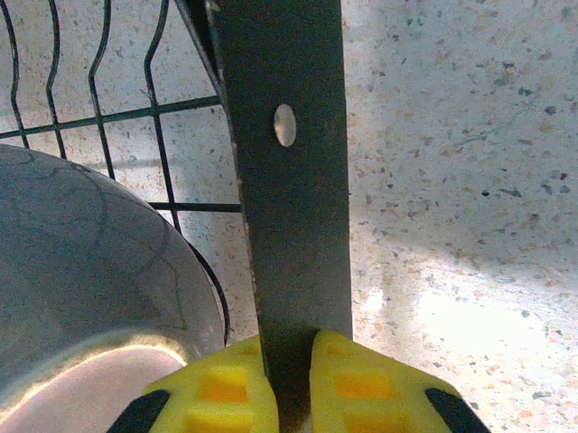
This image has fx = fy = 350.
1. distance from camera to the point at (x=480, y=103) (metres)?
It's roughly 0.097 m from the lens.
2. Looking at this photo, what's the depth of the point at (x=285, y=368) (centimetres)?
Looks like 7.4 cm.
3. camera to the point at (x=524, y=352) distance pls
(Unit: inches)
Around 4.3 in.
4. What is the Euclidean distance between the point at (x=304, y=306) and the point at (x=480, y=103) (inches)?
That's roughly 2.9 in.
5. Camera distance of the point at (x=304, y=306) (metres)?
The point at (x=304, y=306) sits about 0.081 m away.
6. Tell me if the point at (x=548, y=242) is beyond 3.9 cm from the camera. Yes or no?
Yes
